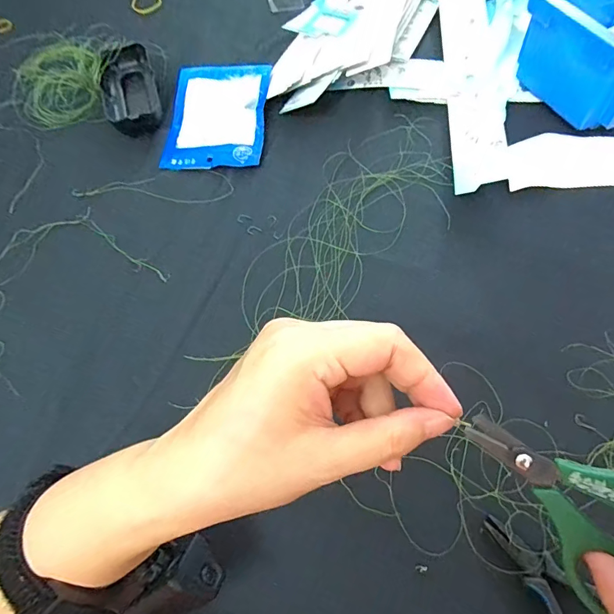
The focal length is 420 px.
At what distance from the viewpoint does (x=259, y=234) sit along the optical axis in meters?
0.386

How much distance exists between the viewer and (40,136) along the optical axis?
1.545 ft

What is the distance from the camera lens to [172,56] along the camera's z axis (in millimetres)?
482

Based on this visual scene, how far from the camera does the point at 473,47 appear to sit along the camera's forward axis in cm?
44.2

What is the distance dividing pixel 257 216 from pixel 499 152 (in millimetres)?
223

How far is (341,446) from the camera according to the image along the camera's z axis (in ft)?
0.549

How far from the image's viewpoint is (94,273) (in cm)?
38.7

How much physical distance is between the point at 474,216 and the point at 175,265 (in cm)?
26.6

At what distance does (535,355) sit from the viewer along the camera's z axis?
1.021 ft

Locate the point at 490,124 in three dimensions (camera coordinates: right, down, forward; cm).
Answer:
(17.0, -16.6, 38.9)

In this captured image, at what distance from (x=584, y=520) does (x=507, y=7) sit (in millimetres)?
508

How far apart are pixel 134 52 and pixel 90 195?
0.543ft

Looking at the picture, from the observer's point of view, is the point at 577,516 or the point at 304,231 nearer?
the point at 577,516

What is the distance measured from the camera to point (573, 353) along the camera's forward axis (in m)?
0.304

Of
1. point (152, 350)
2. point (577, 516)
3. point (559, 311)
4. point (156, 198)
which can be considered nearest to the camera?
point (577, 516)

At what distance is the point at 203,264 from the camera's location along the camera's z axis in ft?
1.243

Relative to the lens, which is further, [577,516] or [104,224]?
[104,224]

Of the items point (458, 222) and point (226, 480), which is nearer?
point (226, 480)

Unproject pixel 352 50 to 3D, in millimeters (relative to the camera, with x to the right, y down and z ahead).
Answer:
(47, -250, 436)

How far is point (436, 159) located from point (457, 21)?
18.1 cm

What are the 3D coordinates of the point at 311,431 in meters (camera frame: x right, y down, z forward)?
(0.002, 0.050, 0.166)

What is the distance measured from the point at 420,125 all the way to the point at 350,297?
0.201 meters

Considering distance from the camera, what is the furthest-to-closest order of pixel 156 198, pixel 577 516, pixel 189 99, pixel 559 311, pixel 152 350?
pixel 189 99 → pixel 156 198 → pixel 152 350 → pixel 559 311 → pixel 577 516
